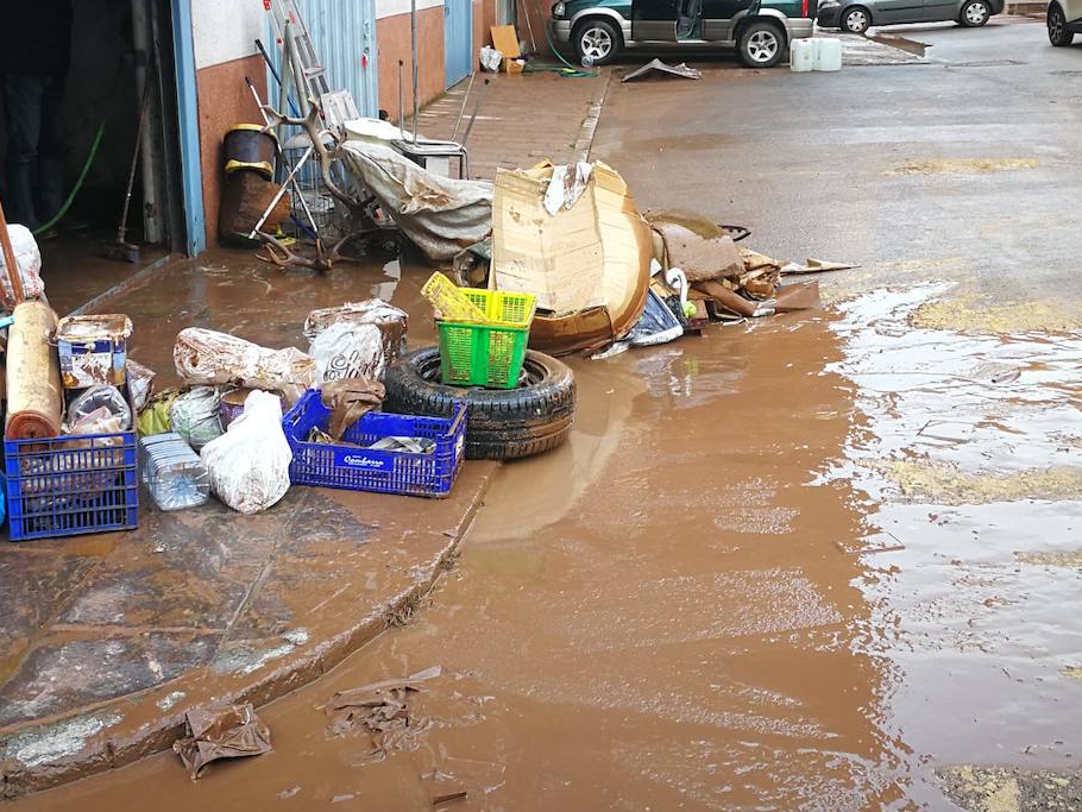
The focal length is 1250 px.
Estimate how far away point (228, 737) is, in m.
3.186
